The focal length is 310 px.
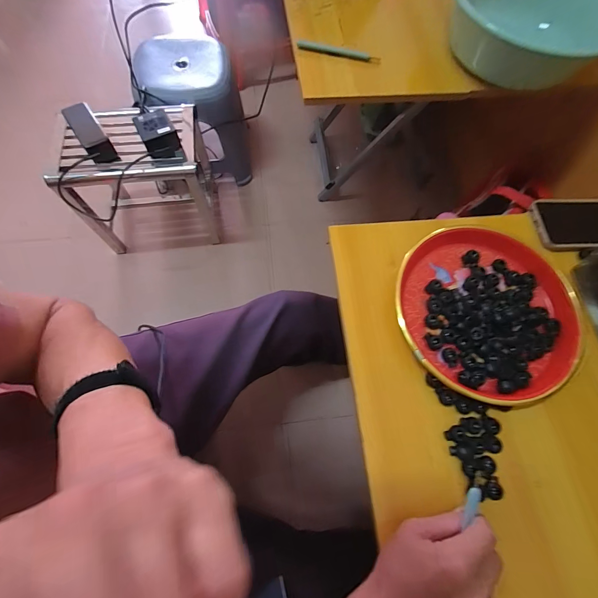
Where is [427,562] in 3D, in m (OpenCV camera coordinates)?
(0.106, 0.218, 0.261)

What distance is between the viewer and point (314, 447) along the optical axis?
2.547 ft

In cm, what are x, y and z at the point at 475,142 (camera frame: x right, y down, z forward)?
(48.7, -43.3, 86.4)

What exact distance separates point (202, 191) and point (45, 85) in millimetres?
1270

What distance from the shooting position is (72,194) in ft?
2.273

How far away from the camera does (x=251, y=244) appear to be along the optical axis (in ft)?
3.141

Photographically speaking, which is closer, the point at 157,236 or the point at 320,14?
the point at 320,14

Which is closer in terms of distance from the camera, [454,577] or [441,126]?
[454,577]

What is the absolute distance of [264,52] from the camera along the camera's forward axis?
3.634ft

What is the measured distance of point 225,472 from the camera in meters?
0.744

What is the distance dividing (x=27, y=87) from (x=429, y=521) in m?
2.230

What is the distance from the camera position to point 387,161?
987mm

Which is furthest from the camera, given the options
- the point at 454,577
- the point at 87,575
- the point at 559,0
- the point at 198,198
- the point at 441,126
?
the point at 198,198

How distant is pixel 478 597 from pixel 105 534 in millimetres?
291

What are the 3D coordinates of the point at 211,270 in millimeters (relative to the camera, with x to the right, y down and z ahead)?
(-255, -83, 919)

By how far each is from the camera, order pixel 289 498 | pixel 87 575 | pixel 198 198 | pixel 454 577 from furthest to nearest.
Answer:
1. pixel 198 198
2. pixel 289 498
3. pixel 454 577
4. pixel 87 575

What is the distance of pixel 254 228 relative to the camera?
0.977 m

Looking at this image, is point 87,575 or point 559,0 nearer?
point 87,575

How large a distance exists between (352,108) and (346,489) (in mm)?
1115

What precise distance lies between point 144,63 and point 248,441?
39.62 inches

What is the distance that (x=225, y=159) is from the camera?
0.977 m

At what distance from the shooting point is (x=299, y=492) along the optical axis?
0.722 m

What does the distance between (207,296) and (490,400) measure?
74.3 cm
